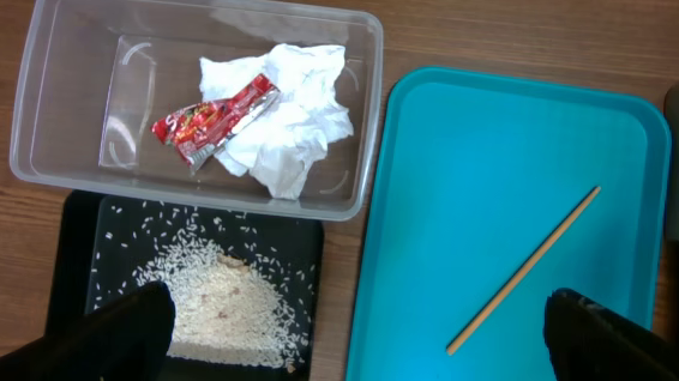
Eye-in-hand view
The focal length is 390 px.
| end effector lateral offset to the red wrapper near (217, 121) | Left by 149 mm |
| the red wrapper near (217, 121) approach depth from the fingertips | 311 mm |
| forward distance from the jaw tips along the gripper's pointing direction to the black tray near (78, 249) | 261 mm |
